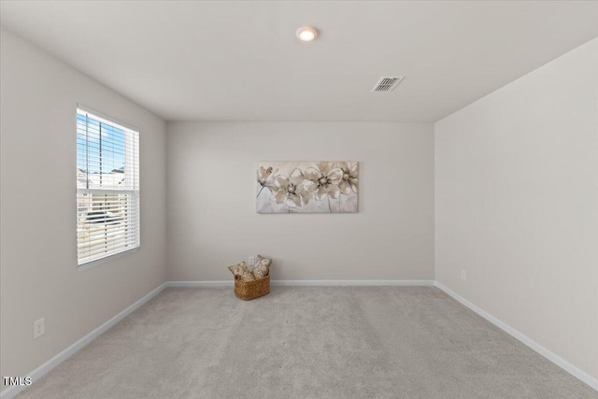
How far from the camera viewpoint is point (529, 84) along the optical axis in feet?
7.86

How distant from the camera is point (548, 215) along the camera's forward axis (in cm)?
224

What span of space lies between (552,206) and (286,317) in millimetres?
2676

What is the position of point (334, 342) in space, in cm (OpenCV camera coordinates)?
(32, 132, 247)

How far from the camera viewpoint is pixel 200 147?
157 inches

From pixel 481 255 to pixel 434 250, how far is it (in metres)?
1.03

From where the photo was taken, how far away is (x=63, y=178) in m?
2.19

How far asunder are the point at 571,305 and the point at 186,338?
10.6 ft

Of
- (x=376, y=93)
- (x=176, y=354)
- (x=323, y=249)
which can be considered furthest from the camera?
(x=323, y=249)

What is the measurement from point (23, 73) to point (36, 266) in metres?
1.38

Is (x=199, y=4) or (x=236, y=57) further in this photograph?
(x=236, y=57)

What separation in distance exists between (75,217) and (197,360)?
1.61 meters

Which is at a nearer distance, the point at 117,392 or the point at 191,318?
the point at 117,392

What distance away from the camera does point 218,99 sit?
3.05 metres

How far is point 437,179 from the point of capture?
3.97 metres

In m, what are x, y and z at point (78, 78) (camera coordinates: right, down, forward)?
(-1.94, -1.06, 2.35)

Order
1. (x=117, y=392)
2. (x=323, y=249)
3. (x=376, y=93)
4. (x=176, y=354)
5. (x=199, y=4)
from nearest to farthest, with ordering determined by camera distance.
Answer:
1. (x=199, y=4)
2. (x=117, y=392)
3. (x=176, y=354)
4. (x=376, y=93)
5. (x=323, y=249)

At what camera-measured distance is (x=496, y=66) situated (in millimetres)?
2262

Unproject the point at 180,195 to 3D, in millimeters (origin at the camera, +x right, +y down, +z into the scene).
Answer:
(-1754, -55, 3975)

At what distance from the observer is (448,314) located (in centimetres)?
304

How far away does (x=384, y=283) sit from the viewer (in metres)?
4.03

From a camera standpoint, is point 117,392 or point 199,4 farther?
point 117,392

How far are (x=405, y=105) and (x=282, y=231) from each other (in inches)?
93.2
